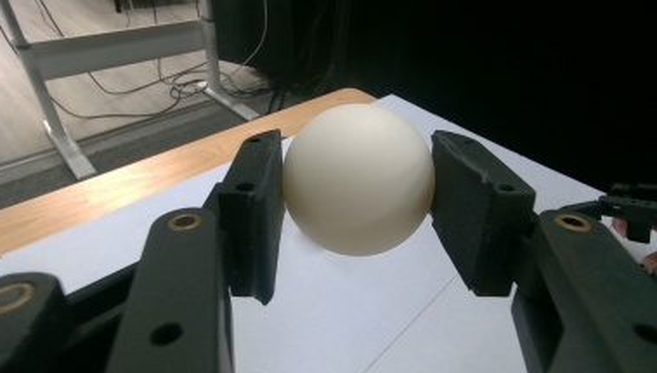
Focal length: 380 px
**What distance separates the spot at <370, 172> from the camera? Use m. Answer in a sentence.**
The spot at <370, 172> sits about 0.1 metres away.

**What distance separates the spot at <399, 54> from the camera? Use m. Answer in a sentence.**
The spot at <399, 54> sits about 1.5 metres away.

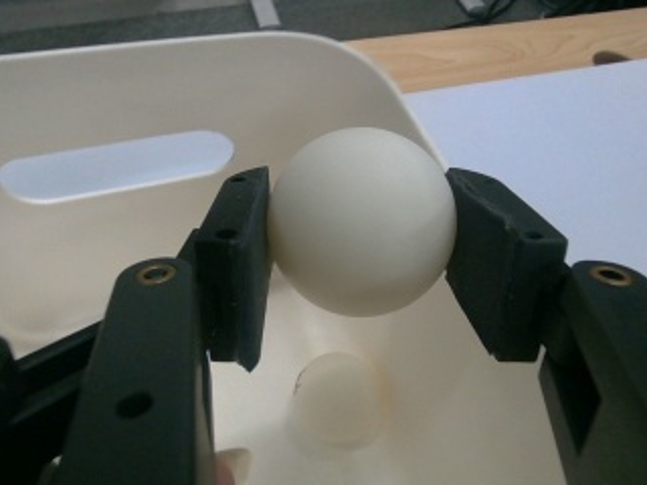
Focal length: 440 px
**What distance separates the spot at <245, 188> from the camera? Use m. Answer in a sentence.**
The spot at <245, 188> sits about 0.1 metres away.

**What distance separates the spot at <579, 31> from the camera? Use m. Answer in a sentence.**
The spot at <579, 31> sits about 0.5 metres away.

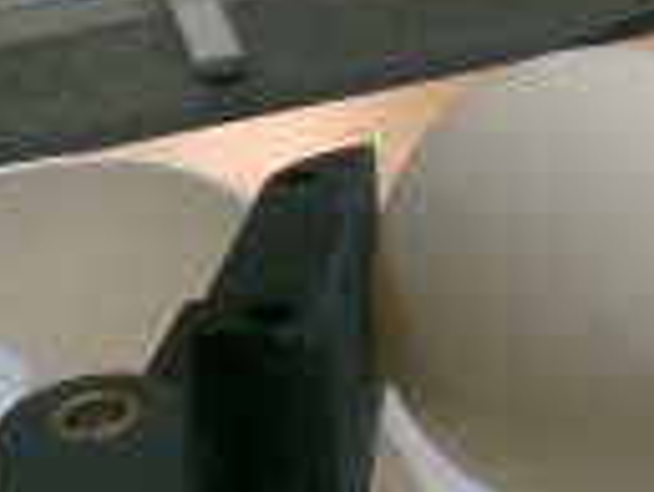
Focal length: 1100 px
**What distance separates the spot at <179, 38> from the camera? Use m. Answer in a sentence.**
The spot at <179, 38> sits about 1.8 metres away.

**What distance separates the spot at <139, 63> from the camera? Use m. Answer in a sentence.**
The spot at <139, 63> sits about 1.7 metres away.

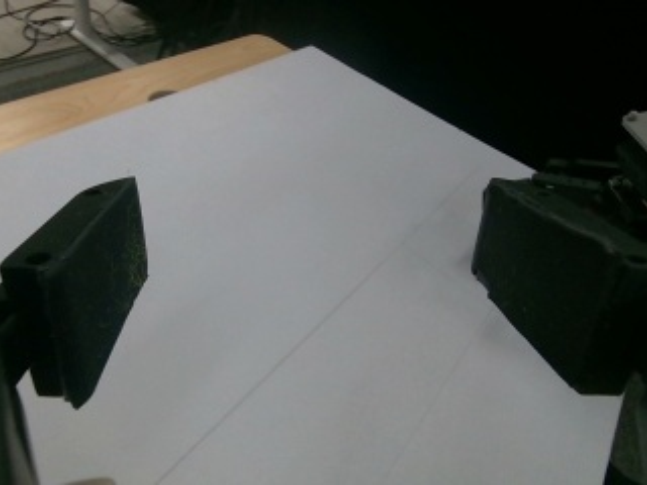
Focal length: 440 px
**What distance separates the spot at <496, 104> from the camera? Use m. Answer in a sentence.**
The spot at <496, 104> sits about 1.1 metres away.

**What distance separates the spot at <397, 73> from the camera? Use m. Answer in a sentence.**
The spot at <397, 73> sits about 1.3 metres away.

